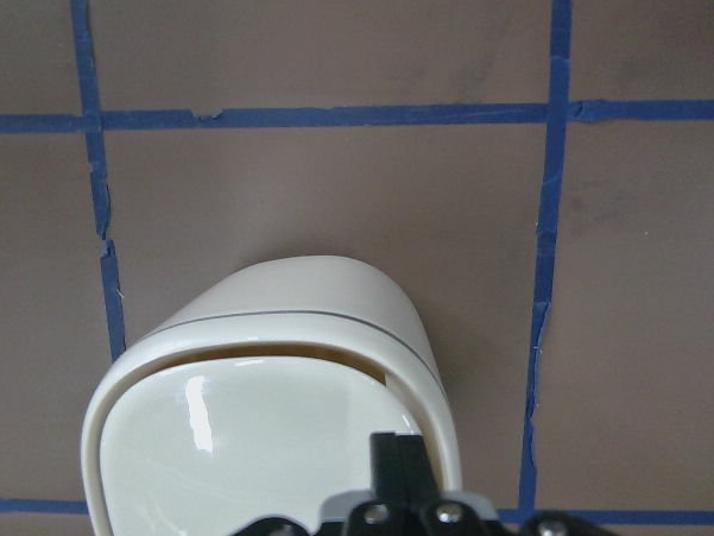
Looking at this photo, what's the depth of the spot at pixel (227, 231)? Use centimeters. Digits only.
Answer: 30.4
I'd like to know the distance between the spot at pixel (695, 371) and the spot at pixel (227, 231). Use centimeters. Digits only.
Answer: 27.6
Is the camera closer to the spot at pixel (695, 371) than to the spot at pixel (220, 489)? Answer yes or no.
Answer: no
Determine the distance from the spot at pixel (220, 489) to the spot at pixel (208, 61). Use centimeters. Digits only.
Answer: 20.7
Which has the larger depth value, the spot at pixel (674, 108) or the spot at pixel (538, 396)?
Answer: spot at pixel (538, 396)
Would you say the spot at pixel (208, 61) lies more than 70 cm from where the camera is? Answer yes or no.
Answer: no
